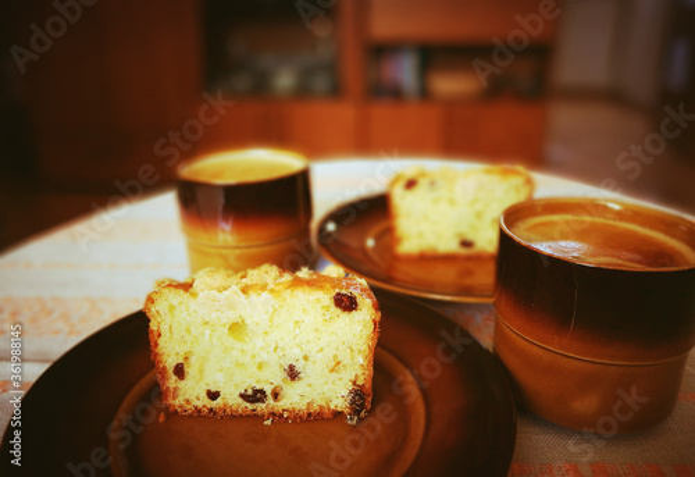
Measured end to end, the cup rim at (245,155) is approximately 3 inches.
From the viewpoint of this photo, the brown ceramic plate at (394,273) is 18 inches away.
The span of the coffee cup at (246,209) from edge to edge is 3 inches.
Of the two, the coffee cup at (246,209) and the cup rim at (245,155), the one nearest the camera is the coffee cup.
